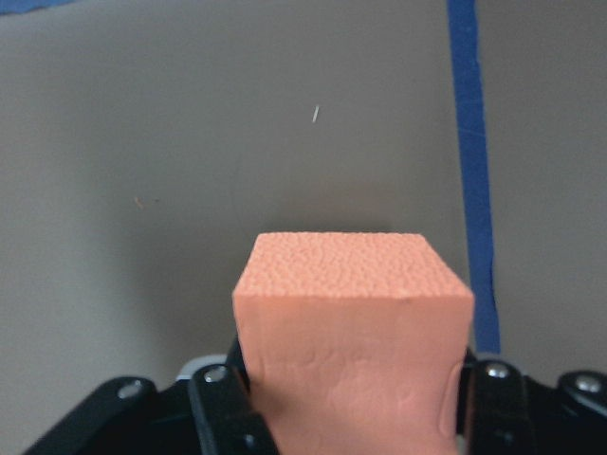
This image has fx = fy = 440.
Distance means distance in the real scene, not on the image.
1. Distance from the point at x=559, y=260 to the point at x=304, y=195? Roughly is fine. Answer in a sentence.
Going straight from the point at x=304, y=195 to the point at x=559, y=260 covers 4 in.
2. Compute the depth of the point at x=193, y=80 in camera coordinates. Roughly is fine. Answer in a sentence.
The point at x=193, y=80 is at a depth of 6 in.
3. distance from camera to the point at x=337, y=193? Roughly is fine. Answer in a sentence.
Measured from the camera, the point at x=337, y=193 is 7 in away.
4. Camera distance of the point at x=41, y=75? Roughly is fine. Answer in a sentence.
The distance between the camera and the point at x=41, y=75 comes out to 7 in.
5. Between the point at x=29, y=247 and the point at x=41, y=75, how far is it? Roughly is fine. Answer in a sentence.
The point at x=41, y=75 and the point at x=29, y=247 are 3 in apart.
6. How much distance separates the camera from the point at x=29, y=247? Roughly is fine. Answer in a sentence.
The picture puts the point at x=29, y=247 at a depth of 7 in.
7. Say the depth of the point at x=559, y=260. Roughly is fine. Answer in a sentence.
Seen from the camera, the point at x=559, y=260 lies at a depth of 7 in.
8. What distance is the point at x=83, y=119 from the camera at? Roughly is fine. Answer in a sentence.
The camera is separated from the point at x=83, y=119 by 7 in.
